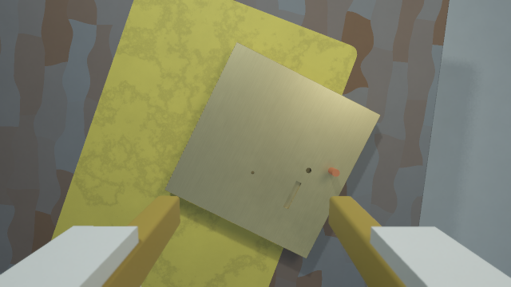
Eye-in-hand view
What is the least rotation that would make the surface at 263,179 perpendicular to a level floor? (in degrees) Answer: 90
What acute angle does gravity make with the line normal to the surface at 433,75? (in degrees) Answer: 0
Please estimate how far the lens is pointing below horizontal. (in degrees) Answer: 87
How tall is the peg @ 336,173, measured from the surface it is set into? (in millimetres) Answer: 19
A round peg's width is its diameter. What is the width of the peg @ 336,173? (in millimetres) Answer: 9
